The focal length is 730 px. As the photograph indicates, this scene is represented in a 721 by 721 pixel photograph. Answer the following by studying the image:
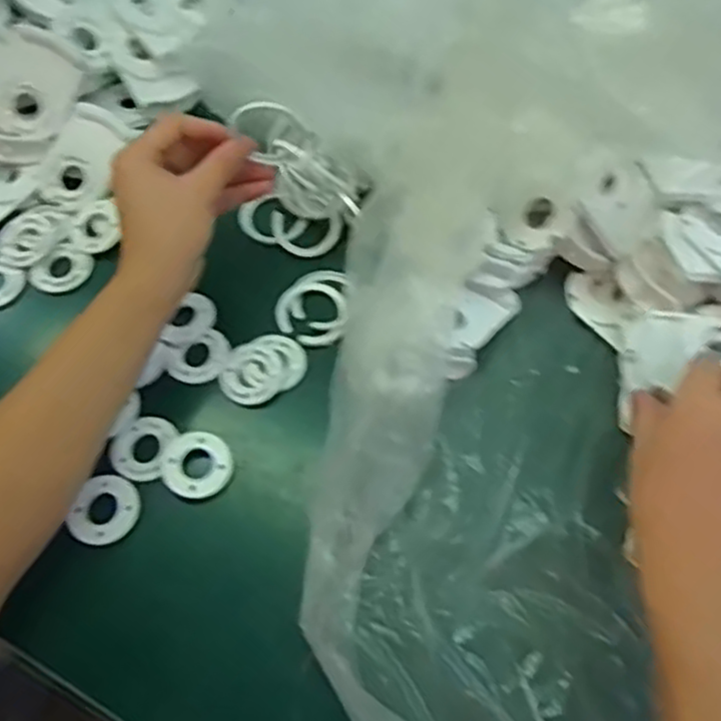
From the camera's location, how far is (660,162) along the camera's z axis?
1.767ft

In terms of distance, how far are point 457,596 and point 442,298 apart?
0.19 metres

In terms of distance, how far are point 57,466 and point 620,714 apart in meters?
0.36

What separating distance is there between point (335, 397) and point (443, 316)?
3.65 inches

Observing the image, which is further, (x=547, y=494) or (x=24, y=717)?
(x=24, y=717)

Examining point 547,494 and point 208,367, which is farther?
point 208,367

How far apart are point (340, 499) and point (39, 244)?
318 millimetres

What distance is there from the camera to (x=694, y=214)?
48.8 cm

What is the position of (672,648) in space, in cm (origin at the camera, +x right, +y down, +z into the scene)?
(15.9, 14.7, 37.2)

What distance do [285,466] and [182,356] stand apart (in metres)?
0.11

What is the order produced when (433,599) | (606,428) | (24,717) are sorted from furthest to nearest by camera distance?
(24,717) → (606,428) → (433,599)

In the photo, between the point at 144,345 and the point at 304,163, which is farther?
the point at 304,163

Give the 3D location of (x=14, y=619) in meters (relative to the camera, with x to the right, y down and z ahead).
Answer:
(-0.208, 0.156, 0.440)

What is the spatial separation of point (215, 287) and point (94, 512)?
0.646ft

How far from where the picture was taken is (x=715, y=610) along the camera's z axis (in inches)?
14.79

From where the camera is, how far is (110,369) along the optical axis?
0.45 metres

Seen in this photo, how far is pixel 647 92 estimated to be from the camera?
53.4 centimetres

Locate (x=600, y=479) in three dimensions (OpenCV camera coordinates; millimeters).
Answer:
(156, 77, 476)

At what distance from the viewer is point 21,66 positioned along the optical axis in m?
0.58

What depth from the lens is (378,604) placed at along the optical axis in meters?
0.45

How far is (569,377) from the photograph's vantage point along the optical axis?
51.6 centimetres

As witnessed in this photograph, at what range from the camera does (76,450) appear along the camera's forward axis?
0.44 m

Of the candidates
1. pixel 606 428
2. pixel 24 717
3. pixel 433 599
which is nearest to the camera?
pixel 433 599
